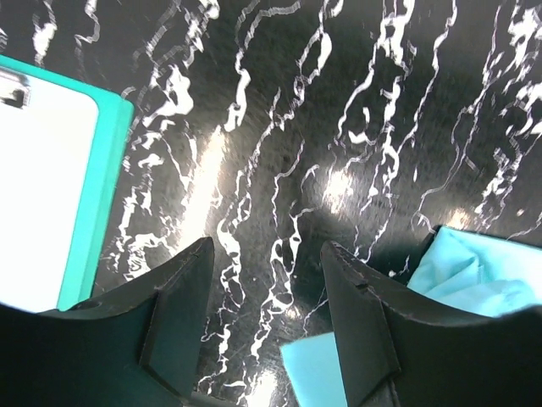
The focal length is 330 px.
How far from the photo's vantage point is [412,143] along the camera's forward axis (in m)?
0.287

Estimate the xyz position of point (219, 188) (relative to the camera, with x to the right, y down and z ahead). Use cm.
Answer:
(-4.8, -1.6, 30.4)

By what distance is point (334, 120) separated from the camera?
0.938ft

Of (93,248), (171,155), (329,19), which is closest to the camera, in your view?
(329,19)

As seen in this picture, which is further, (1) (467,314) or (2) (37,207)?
(2) (37,207)

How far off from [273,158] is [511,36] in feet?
0.713

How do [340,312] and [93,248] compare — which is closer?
[340,312]

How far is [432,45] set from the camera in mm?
269

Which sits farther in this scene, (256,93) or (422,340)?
(256,93)

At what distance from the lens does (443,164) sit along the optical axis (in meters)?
0.289

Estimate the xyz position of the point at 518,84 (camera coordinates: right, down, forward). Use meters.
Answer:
(0.205, -0.102, 0.272)

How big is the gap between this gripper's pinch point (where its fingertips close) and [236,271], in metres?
0.180

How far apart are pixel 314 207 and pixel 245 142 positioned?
0.086m

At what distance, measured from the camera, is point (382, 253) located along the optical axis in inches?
12.20

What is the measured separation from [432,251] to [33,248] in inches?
15.08

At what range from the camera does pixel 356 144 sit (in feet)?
0.949

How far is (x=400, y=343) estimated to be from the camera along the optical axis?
0.207 ft

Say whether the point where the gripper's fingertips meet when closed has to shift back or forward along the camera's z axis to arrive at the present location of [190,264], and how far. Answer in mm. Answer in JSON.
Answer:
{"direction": "back", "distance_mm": 39}

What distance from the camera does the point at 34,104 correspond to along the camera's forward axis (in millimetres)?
290

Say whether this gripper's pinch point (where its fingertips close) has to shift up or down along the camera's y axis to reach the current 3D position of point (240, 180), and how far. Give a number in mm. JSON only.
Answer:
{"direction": "up", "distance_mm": 43}

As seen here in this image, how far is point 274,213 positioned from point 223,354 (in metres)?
0.161

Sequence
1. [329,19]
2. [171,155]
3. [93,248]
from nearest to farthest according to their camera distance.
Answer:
[329,19], [171,155], [93,248]

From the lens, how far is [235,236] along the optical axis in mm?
313

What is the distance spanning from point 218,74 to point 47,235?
22.5 centimetres

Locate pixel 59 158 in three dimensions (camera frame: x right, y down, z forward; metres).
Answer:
(-0.195, -0.044, 0.300)

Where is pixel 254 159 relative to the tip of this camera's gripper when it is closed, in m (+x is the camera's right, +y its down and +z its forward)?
(-0.014, -0.061, 0.147)

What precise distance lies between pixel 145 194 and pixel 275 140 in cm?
13.2
